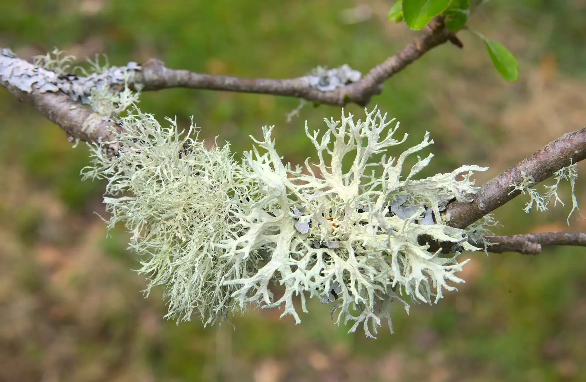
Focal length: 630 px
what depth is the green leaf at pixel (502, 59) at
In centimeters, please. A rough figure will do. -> I'd estimate 18cm.
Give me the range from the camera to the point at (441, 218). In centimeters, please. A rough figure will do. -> Somewhere near 15cm.
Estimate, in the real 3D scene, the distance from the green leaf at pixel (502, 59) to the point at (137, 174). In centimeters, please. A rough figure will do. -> 11cm
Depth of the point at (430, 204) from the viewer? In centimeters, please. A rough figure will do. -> It's roughly 15cm from the lens.
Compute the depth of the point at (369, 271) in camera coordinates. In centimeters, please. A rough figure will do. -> 14cm, roughly.
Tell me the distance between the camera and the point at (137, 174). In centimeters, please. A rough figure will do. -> 15cm.
